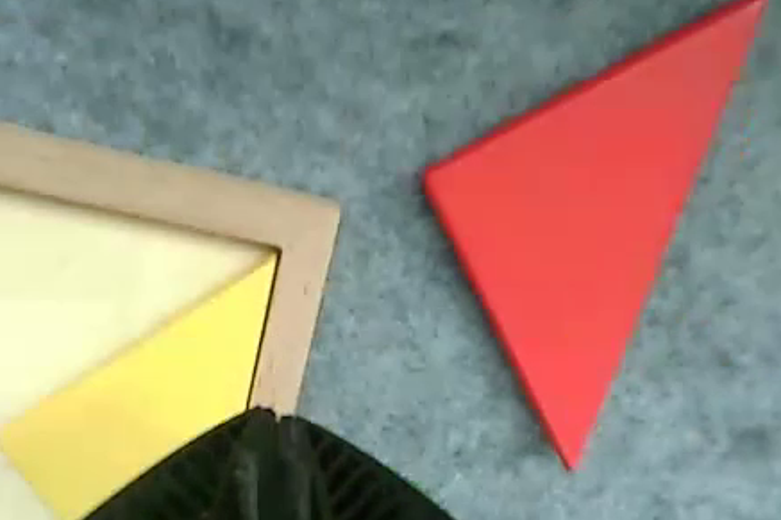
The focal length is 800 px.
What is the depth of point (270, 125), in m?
0.157
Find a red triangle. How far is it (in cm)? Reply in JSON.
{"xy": [599, 201], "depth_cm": 14.9}
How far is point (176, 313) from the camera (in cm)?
16.4
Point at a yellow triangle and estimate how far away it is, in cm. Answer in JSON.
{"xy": [142, 395], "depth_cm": 16.2}
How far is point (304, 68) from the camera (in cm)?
15.3
